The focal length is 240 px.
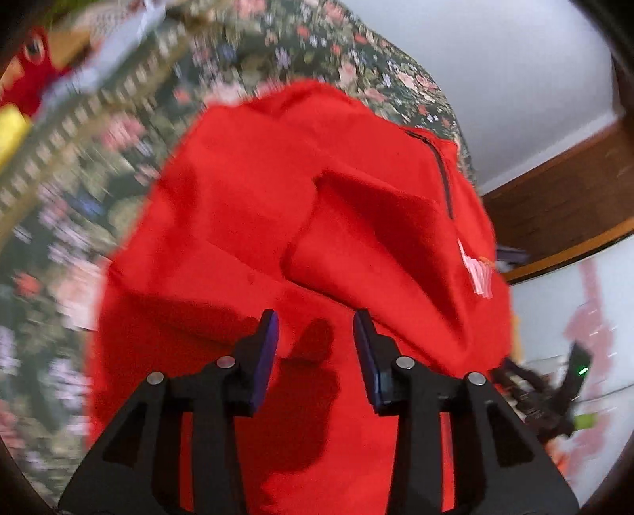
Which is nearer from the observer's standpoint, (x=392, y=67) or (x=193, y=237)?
(x=193, y=237)

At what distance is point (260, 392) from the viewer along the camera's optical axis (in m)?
0.073

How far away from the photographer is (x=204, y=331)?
13.0cm

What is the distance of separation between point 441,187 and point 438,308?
146 mm

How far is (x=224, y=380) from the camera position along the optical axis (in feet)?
0.219

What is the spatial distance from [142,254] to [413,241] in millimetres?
186

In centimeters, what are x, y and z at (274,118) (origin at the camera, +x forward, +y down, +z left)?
(19.6, -12.6, 4.0)

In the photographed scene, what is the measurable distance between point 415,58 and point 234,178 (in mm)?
1358

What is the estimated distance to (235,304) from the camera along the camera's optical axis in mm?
144

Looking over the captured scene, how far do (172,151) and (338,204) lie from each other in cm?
15.8

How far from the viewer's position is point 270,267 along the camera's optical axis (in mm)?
164

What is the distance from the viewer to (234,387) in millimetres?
68

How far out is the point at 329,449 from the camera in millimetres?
124

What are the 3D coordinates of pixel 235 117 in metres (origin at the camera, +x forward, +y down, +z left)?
(0.177, -0.119, 0.071)

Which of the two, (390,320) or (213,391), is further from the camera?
(390,320)

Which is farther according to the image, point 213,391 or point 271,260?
point 271,260

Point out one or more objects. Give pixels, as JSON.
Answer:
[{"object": "wooden door", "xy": [555, 198]}]

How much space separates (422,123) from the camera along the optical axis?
34.1cm
